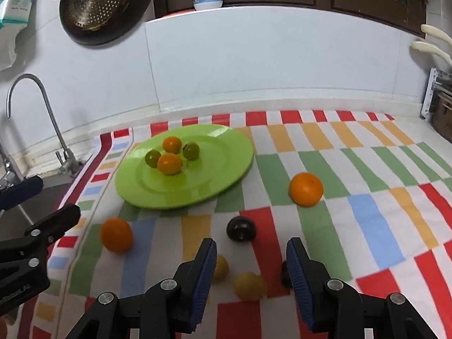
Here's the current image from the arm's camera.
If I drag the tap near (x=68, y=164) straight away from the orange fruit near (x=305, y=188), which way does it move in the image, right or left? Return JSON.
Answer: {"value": "left"}
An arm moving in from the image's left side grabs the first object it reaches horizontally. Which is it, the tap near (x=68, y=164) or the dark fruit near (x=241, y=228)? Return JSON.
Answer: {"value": "the tap"}
